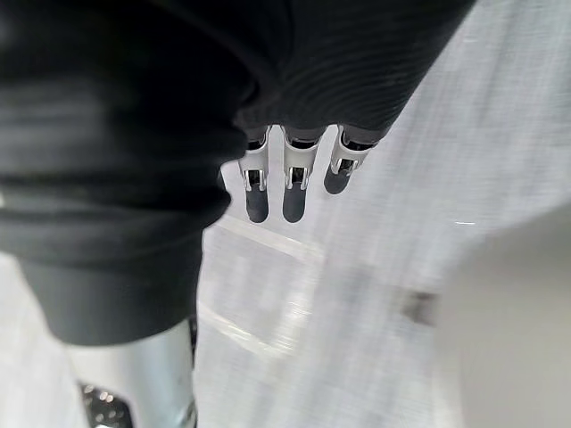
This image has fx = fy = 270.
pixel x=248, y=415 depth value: 62.4cm
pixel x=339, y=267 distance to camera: 56.6cm
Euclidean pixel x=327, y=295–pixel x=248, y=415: 34.7cm
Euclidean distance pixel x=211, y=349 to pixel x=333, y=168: 68.9cm
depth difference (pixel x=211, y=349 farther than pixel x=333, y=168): 54.8cm
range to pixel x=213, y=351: 69.9cm
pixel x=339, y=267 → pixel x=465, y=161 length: 30.2cm
